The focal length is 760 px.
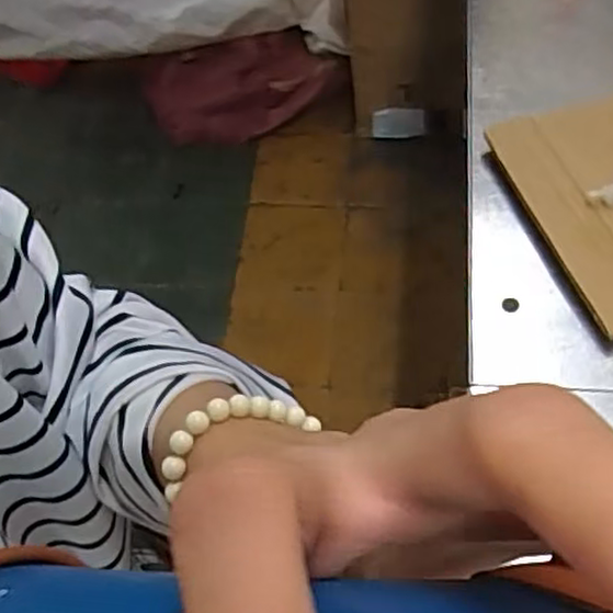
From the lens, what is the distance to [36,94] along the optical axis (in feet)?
5.853

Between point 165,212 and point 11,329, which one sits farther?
point 165,212

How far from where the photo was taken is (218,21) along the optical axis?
1.579 meters

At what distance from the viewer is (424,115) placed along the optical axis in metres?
1.503

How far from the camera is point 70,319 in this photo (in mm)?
312

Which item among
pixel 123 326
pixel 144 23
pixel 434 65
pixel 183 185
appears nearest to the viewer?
pixel 123 326

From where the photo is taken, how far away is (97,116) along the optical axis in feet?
5.819

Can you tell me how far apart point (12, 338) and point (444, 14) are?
1.123 m

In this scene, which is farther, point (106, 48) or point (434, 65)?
point (106, 48)

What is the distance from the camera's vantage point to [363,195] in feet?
5.128

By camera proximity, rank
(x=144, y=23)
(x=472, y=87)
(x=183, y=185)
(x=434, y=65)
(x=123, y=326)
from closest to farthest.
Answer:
(x=123, y=326), (x=472, y=87), (x=434, y=65), (x=144, y=23), (x=183, y=185)

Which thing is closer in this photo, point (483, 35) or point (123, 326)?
point (123, 326)

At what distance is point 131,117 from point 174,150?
0.416ft

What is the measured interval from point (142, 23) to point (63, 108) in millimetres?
326

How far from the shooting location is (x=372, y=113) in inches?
61.88

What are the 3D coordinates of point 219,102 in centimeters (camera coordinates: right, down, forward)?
(-19.4, -45.5, 170.9)

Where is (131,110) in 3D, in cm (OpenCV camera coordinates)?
(-40.2, -44.9, 175.2)

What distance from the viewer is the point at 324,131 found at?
5.498ft

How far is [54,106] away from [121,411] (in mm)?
1653

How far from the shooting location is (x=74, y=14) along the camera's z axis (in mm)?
1537

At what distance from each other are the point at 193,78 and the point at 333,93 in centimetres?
31.4

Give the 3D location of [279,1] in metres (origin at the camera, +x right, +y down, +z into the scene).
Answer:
(-0.056, -0.618, 1.558)

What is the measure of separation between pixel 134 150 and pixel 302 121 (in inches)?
15.88
